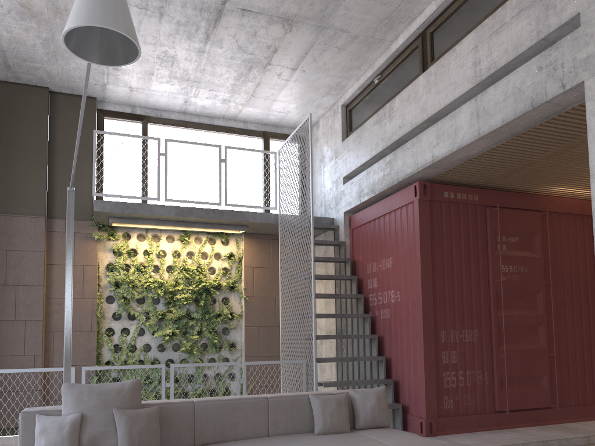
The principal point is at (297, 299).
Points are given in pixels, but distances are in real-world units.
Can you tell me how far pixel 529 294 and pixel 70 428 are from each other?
18.9 feet

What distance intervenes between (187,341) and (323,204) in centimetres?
326

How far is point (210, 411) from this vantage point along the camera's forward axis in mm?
4121

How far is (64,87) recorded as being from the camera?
7.70 meters

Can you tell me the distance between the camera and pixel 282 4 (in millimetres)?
5874

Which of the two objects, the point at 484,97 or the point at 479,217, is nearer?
the point at 484,97

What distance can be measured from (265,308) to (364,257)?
2014mm

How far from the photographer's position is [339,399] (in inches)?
175

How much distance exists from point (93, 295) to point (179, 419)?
174 inches

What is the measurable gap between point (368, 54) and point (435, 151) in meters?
2.10

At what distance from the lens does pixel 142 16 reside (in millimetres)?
6041

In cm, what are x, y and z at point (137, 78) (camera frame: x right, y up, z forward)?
(-234, 324, 745)

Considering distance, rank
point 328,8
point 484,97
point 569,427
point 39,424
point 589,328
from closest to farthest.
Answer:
point 39,424 < point 484,97 < point 328,8 < point 569,427 < point 589,328

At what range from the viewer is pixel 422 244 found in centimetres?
622

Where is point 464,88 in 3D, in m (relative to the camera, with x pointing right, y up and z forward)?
(1.74, 2.20, 5.31)

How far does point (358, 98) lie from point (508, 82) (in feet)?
11.0

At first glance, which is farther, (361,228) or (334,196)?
(334,196)

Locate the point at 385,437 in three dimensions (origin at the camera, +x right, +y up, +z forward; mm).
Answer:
(702, -1100, 4066)

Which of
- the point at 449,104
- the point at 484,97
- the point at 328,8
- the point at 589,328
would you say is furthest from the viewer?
the point at 589,328

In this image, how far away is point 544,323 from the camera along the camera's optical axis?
22.3ft

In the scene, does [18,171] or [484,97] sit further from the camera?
[18,171]

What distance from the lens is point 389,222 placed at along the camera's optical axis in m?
6.93

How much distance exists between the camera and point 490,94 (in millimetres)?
4941
